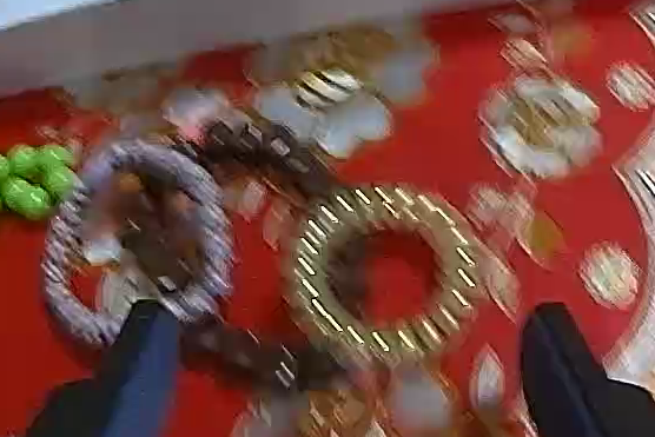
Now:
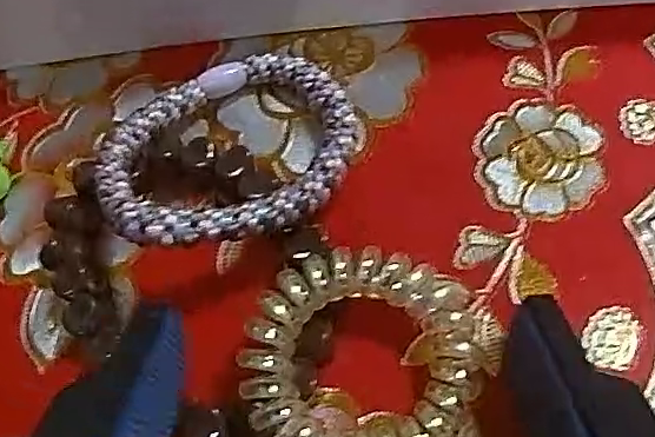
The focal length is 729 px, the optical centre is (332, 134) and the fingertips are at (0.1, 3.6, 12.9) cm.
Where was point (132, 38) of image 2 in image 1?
[172, 48]
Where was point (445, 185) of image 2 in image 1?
[458, 152]
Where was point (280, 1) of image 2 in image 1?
[303, 6]
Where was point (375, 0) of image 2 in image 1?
out of view
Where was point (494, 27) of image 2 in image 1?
[495, 11]
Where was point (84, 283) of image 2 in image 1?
[163, 260]
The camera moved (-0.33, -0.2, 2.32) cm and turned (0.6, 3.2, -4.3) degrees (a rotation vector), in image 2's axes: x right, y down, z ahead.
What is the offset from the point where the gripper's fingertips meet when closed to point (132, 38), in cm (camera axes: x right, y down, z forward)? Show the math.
Same point in image 1: (172, 48)
Lens distortion: small
Corrected for the turn = (172, 48) rotated by (-0.6, -3.2, 4.3) degrees = (136, 41)
Disparity in x = 136 - 132 = 4 px, too small to triangulate
Depth ≈ 19.0 cm
Right of the camera ≈ -5.4 cm
Down from the camera ≈ -2.6 cm
From the fingertips = (right, down, depth) - fingertips = (-5.4, -2.6, 19.0) - (0.1, 3.6, 12.9) = (-5.5, -6.2, 6.1) cm
Would the fingertips close on that exact spot? no
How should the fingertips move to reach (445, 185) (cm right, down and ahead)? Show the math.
Same point in image 1: (458, 152)
Lens distortion: small
Corrected for the turn = (458, 152) rotated by (-0.6, -3.2, 4.3) degrees = (415, 167)
Disparity in x = 415 - 445 = -30 px
Pixels from centre = 415 - 332 = 83 px
Depth = (focal length · move right - pixels from centre · move ahead) / disparity = (729 · (-0.33) - 83 · 2.32) / (-30) = (-240.57 - 192.56) / (-30) = -433.13 / (-30) = 14.4 cm
Right of the camera = (x - centre x) · depth / focal length = (445 - 332) · 14.4 / 729 = 2.2 cm
Down from the camera = (y - centre y) · depth / focal length = (185 - 134) · 14.4 / 729 = 1.0 cm
From the fingertips = (right, down, depth) - fingertips = (2.2, 1.0, 14.4) - (0.1, 3.6, 12.9) = (2.1, -2.6, 1.5) cm
Would the fingertips close on that exact spot? no
